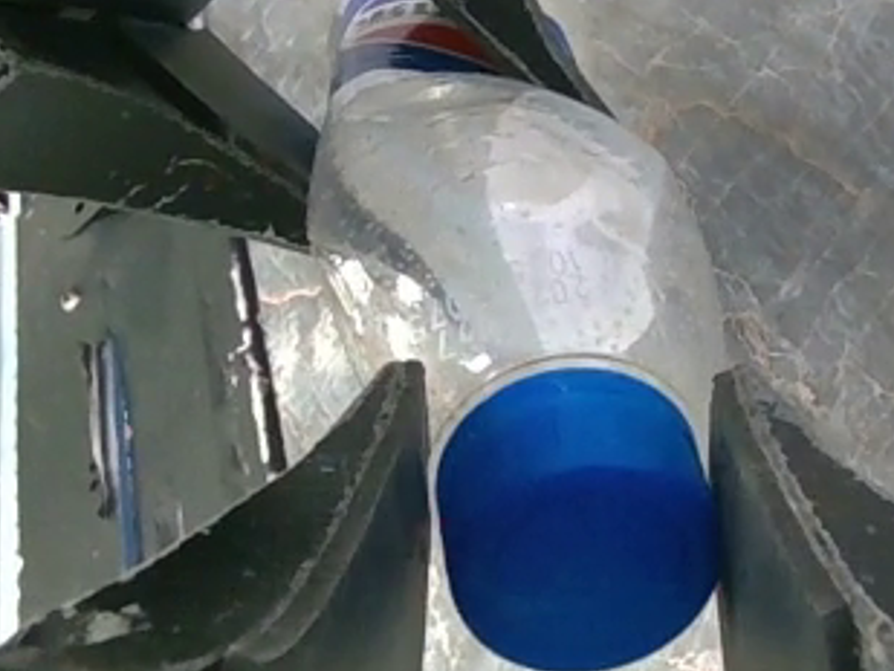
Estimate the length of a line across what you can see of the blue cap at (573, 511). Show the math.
Physical span ≈ 3.1 cm
Edge pixels: (539, 373), (612, 667)
Span in the image = √((612 - 539)² + (667 - 373)²) = 303 px
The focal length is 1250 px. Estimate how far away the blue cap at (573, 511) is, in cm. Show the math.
Depth = focal length × physical span / span in the image = 1250 × 3.1 / 303 = 12.8 cm
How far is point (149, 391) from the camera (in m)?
0.406
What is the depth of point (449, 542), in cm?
12.7
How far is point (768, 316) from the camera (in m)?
0.269
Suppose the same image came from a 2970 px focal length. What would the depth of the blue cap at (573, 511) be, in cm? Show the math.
Depth = focal length × physical span / span in the image = 2970 × 3.1 / 303 = 30.4 cm
